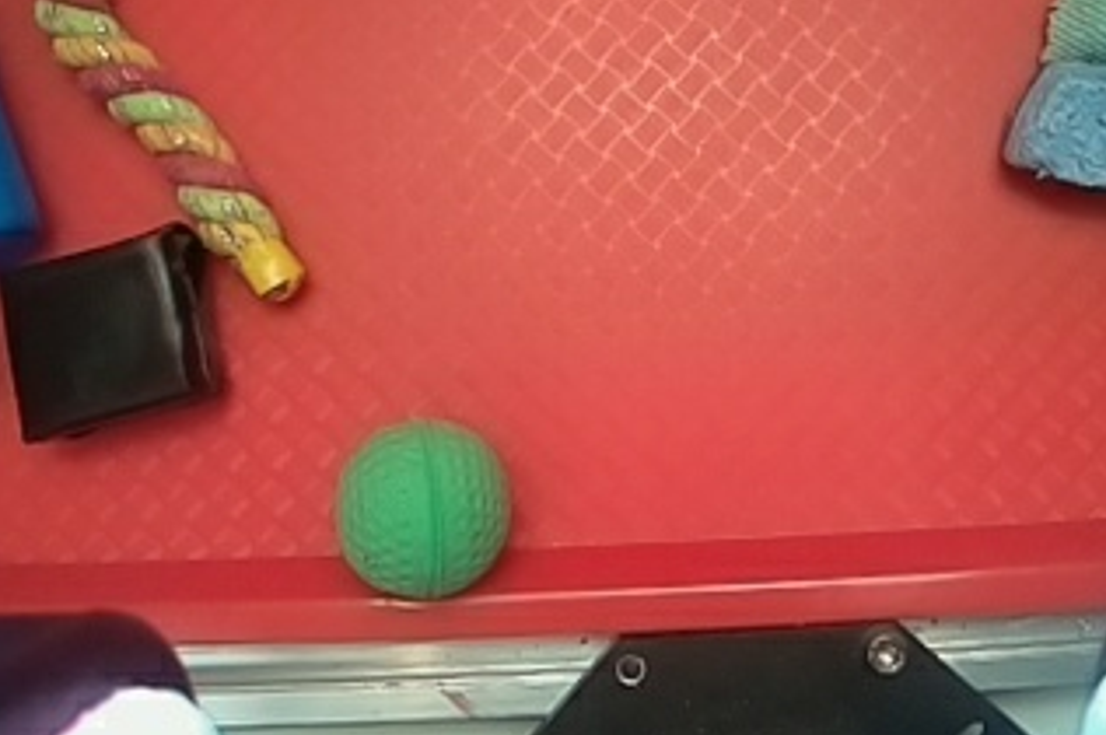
Would a gripper entering from the left border of the photo reach the black block at <113, 337> sooner than one entering from the right border? yes
After a left-right flip of the image, is the black block at <113, 337> to the right or left of the green ball at <421, 509>? right
